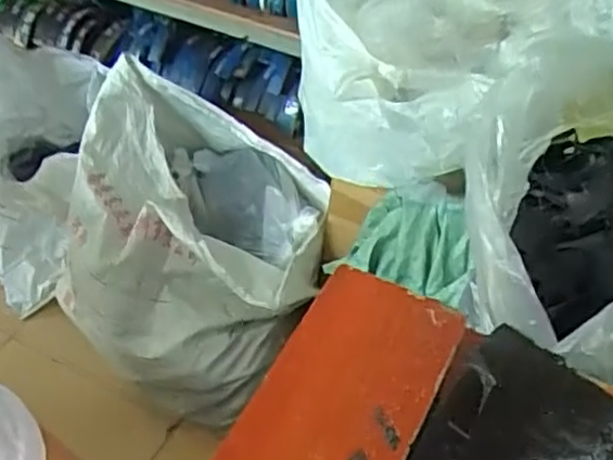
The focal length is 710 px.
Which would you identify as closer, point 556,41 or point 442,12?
point 556,41

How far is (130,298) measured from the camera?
52.34 inches

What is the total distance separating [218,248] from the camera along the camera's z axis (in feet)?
4.53

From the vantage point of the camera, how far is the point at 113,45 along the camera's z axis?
4.879 feet

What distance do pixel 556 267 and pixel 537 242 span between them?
0.04m

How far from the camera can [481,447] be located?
487 millimetres

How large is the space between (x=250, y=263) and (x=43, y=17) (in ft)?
2.33

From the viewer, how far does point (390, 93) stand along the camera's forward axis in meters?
0.98

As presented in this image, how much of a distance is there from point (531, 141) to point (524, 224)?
116mm

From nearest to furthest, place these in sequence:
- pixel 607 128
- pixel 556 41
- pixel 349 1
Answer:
pixel 556 41
pixel 607 128
pixel 349 1

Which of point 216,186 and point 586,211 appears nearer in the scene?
point 586,211

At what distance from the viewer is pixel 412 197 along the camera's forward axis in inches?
51.34

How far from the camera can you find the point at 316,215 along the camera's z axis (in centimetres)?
142.1

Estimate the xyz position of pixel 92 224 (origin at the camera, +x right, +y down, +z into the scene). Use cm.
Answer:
(-40.4, -1.1, 133.6)

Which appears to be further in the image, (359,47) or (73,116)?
(73,116)

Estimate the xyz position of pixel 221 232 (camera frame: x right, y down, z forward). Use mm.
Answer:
(-173, 6, 1458)

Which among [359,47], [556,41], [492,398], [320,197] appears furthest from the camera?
[320,197]

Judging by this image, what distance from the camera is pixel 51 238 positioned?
5.203 ft

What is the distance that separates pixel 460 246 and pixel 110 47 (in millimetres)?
832

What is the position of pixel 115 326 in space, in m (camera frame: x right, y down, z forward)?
(-0.377, 0.189, 1.397)

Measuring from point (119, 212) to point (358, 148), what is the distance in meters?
0.48

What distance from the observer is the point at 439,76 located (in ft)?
3.32

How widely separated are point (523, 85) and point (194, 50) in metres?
0.80
